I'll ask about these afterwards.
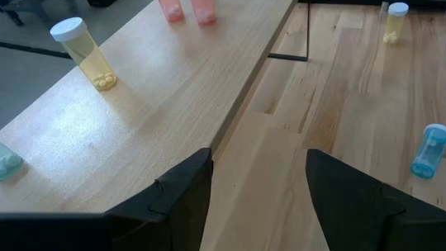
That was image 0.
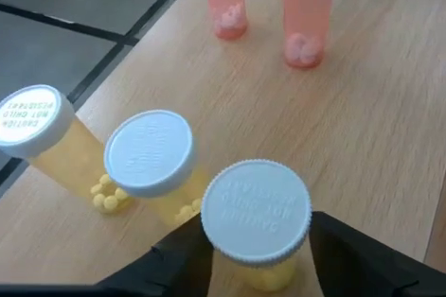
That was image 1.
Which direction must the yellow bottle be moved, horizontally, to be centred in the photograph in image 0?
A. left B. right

B

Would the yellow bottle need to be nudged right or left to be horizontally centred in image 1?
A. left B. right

B

